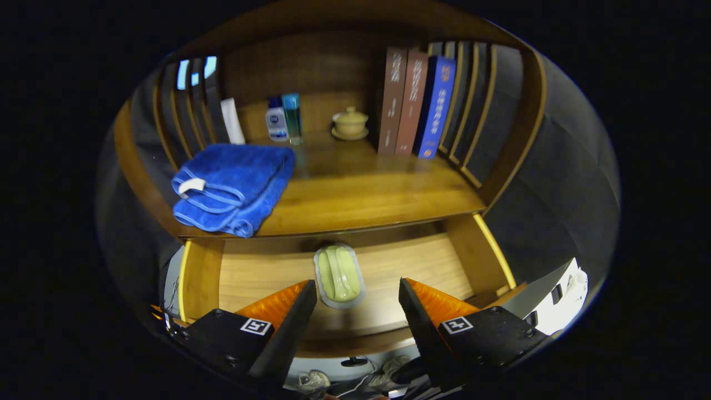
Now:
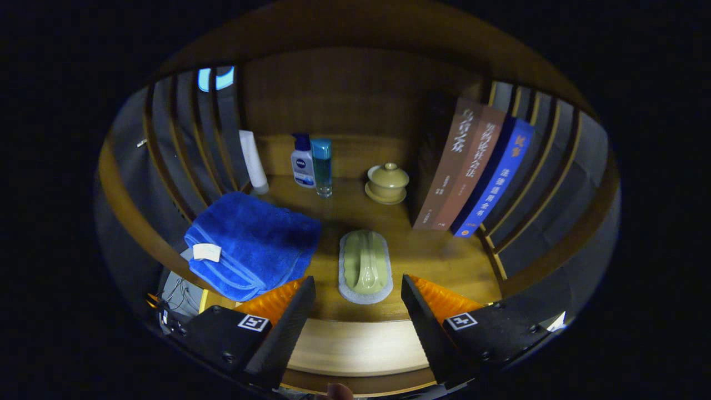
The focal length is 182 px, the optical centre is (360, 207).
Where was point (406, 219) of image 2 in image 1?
[372, 149]
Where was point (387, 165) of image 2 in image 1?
[348, 109]
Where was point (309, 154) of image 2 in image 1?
[280, 109]
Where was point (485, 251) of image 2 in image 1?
[452, 168]
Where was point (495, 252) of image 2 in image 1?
[461, 166]
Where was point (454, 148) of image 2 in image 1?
[392, 79]
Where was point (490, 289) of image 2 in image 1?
[468, 197]
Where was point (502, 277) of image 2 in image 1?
[476, 185]
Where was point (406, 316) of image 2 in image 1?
[388, 218]
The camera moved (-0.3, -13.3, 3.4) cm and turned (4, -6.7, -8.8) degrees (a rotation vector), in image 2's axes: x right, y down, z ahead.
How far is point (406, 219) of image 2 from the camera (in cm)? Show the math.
Match in image 1: (372, 149)
Lens distortion: too large to triangulate
Depth ≈ 34.7 cm
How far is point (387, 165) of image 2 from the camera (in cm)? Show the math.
Match in image 1: (348, 109)
Lens distortion: too large to triangulate
Depth ≈ 35.1 cm
